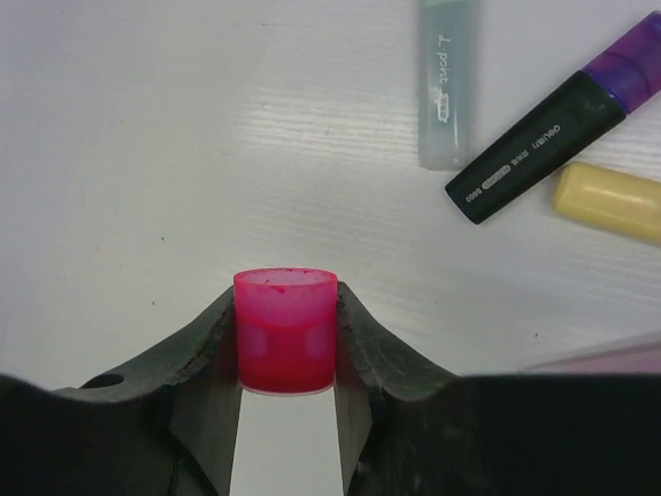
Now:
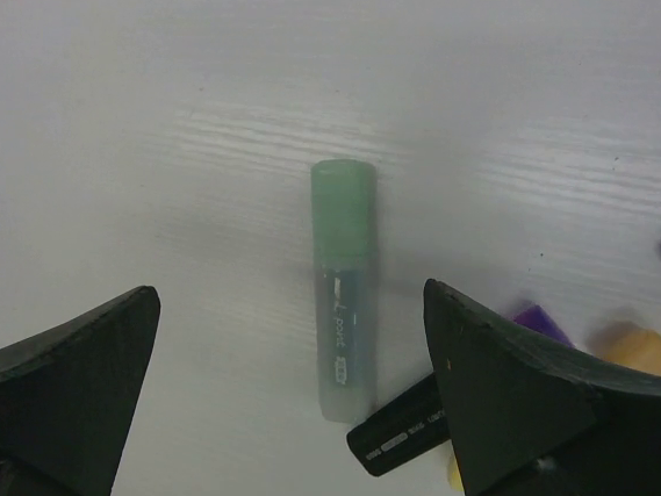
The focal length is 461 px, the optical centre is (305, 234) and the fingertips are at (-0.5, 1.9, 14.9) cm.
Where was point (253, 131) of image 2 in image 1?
out of view
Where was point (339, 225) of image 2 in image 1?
out of view
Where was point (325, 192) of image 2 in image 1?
out of view
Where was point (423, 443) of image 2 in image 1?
[527, 175]
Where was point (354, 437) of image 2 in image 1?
[454, 186]
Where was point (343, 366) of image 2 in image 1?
[445, 103]
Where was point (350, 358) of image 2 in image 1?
[451, 95]
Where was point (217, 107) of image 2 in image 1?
out of view
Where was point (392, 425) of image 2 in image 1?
[493, 165]
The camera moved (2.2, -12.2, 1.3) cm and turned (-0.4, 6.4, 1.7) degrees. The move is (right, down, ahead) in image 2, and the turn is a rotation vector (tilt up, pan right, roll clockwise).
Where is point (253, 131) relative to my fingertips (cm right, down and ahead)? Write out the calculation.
Match in image 1: out of view, so can't triangulate
Depth by eye ≈ 21.9 cm
Right of the camera = (x - centre x) × depth / focal length = (253 - 305) × 21.9 / 461 = -2.5 cm
Down from the camera = (y - centre y) × depth / focal length = (131 - 234) × 21.9 / 461 = -4.9 cm
From the fingertips = (right, down, depth) - fingertips = (-2.5, -4.9, 21.9) - (-0.5, 1.9, 14.9) = (-2.0, -6.8, 7.0) cm
Is that point where the fingertips would close? no
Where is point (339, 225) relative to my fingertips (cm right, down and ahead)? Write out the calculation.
Match in image 1: out of view, so can't triangulate
Depth by eye ≈ 19.6 cm
Right of the camera = (x - centre x) × depth / focal length = (339 - 305) × 19.6 / 461 = 1.4 cm
Down from the camera = (y - centre y) × depth / focal length = (225 - 234) × 19.6 / 461 = -0.4 cm
From the fingertips = (right, down, depth) - fingertips = (1.4, -0.4, 19.6) - (-0.5, 1.9, 14.9) = (1.9, -2.3, 4.7) cm
Is that point where the fingertips would close? no
